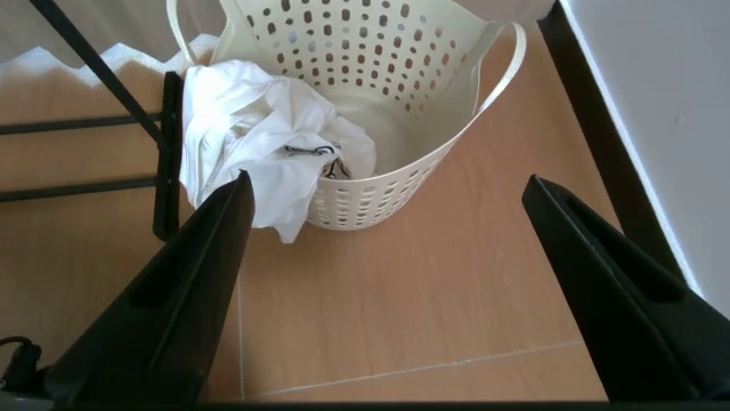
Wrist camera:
the spot at (202, 129) z distance from camera (cm): 45.0
range the spot at (711, 206) to the spot at (544, 37) (cm): 60.1
straight-line distance the spot at (261, 29) to the spot at (462, 97) (cm): 35.0
greater camera distance (the spot at (446, 238), the spot at (544, 37)): spot at (544, 37)
the spot at (711, 206) depth (from camera) (cm): 62.6
